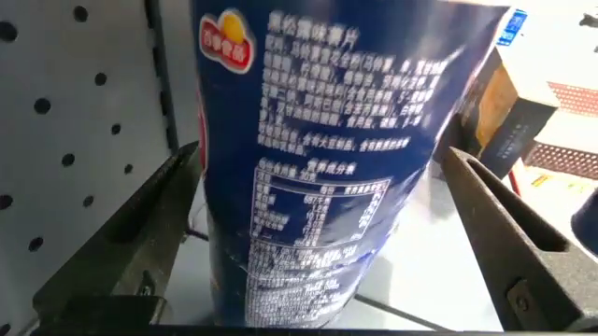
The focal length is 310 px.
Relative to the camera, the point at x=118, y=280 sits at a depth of 2.7 inches.
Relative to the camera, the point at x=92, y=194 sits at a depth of 5.3 inches.
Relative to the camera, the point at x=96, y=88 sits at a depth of 4.7 inches.
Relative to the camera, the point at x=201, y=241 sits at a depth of 8.8 inches.
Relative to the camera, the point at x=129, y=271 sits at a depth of 2.8 inches.
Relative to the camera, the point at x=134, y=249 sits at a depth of 3.0 inches.
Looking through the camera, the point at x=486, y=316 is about 8.4 inches away.
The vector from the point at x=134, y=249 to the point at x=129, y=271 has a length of 0.2 inches.
